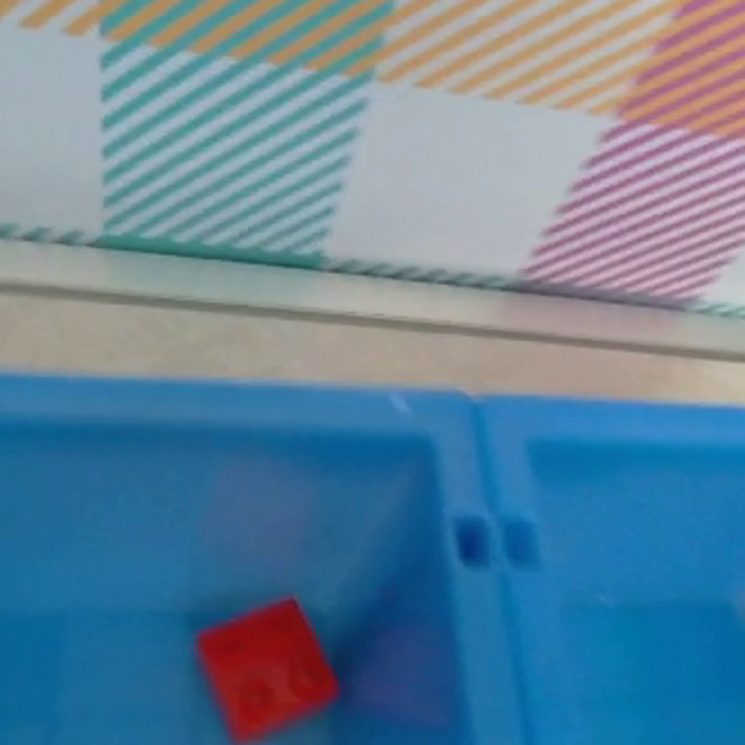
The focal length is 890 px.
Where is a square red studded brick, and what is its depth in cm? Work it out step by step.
Location: (265, 671)
Endpoints: (240, 614), (291, 723)
Apparent size = √((291 − 240)² + (723 − 614)²) = 120 px
True size ≈ 3.5 cm
Distance = focal length × true size ÷ apparent size = 890 × 3.5 ÷ 120 = 26.0 cm
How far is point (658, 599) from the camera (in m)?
0.310
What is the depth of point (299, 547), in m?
0.239
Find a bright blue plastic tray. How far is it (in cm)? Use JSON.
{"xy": [472, 621], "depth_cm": 17.8}
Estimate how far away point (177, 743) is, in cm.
25.9
